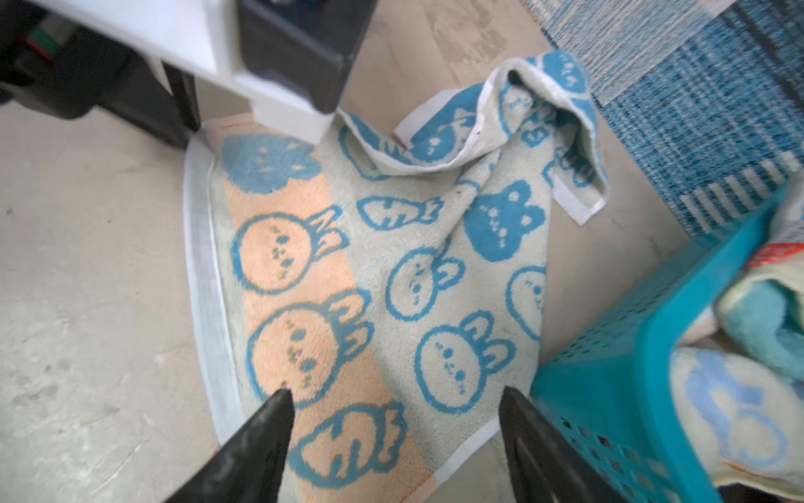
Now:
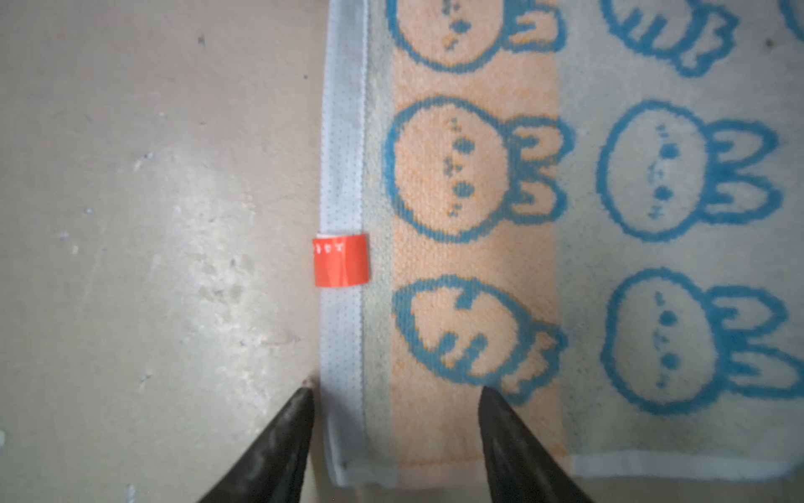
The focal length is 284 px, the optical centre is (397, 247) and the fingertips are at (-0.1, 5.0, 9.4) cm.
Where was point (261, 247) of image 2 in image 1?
[76, 348]
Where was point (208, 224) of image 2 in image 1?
[21, 344]
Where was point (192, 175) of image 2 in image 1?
[4, 310]
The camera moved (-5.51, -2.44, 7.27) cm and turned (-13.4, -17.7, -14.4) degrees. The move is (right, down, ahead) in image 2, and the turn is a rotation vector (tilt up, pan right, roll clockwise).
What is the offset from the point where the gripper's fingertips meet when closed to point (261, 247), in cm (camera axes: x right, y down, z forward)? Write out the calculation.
In image 1: (76, 348)
Lens distortion: small, but non-square pixels can throw off triangulation
Depth by eye ≈ 9.8 cm
Right of the camera = (x − centre x) × depth ÷ focal length = (261 − 397) × 9.8 ÷ 284 = -4.7 cm
Down from the camera = (y − centre y) × depth ÷ focal length = (247 − 247) × 9.8 ÷ 284 = 0.0 cm
From the fingertips = (right, down, depth) − fingertips = (-4.7, 0.0, 9.8) − (-0.1, 5.0, 9.4) = (-4.6, -5.0, 0.4) cm
Would closing now pinch that exact spot? no
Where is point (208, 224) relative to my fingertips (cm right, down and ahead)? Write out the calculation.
In image 1: (21, 344)
Lens distortion: small, but non-square pixels can throw off triangulation
Depth by eye ≈ 9.7 cm
Right of the camera = (x − centre x) × depth ÷ focal length = (208 − 397) × 9.7 ÷ 284 = -6.5 cm
Down from the camera = (y − centre y) × depth ÷ focal length = (224 − 247) × 9.7 ÷ 284 = -0.8 cm
From the fingertips = (right, down, depth) − fingertips = (-6.5, -0.8, 9.7) − (-0.1, 5.0, 9.4) = (-6.4, -5.8, 0.3) cm
Would closing now pinch that exact spot? no
